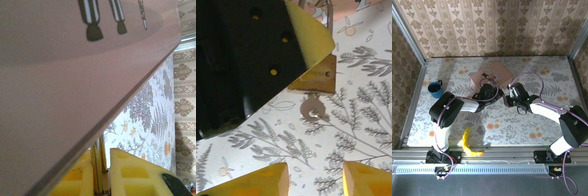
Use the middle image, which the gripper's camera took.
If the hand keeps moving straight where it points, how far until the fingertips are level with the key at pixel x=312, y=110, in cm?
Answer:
4.1 centimeters along the approach axis.
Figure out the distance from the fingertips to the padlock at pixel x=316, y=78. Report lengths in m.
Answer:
It measures 0.053 meters.
